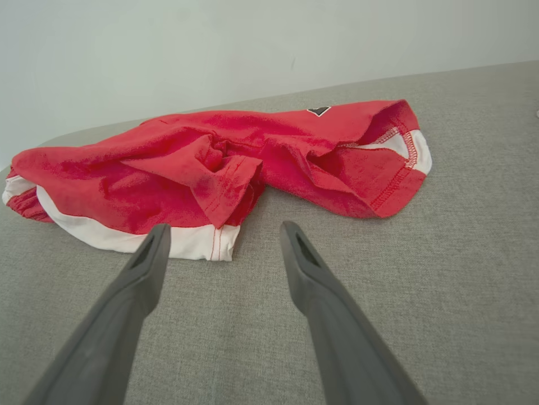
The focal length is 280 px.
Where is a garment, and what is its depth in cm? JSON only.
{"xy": [181, 173], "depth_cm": 19.2}
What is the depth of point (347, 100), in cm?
32.4
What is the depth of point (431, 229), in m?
0.17
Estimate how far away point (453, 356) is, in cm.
13.0
